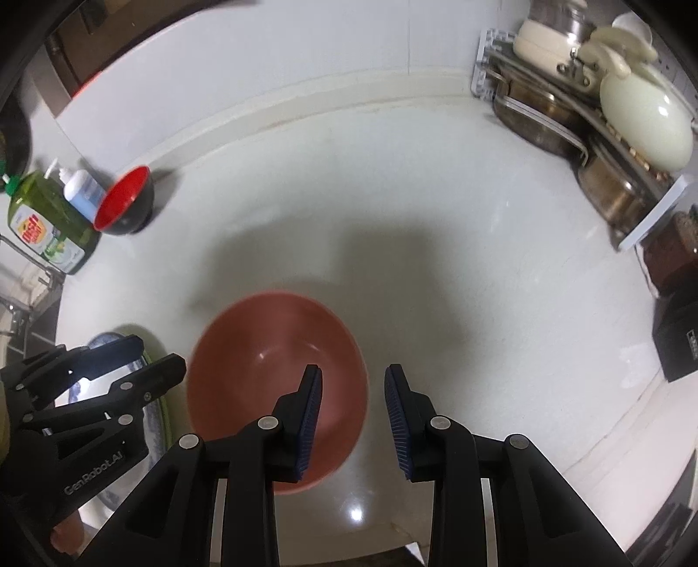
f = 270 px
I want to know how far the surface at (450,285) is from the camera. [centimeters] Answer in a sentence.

The distance from the camera to the surface at (450,285) is 23.1 centimeters.

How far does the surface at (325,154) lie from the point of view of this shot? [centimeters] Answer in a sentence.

From the lens, the surface at (325,154) is about 31.2 centimeters away.

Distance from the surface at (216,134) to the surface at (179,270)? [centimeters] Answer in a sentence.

The direct distance between the surface at (179,270) and the surface at (216,134) works out to 23.9 centimeters.

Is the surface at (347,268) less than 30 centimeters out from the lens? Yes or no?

yes

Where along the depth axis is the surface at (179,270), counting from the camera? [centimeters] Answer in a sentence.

The surface at (179,270) has a depth from the camera of 26.3 centimeters.

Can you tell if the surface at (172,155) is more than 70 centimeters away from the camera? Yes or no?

no

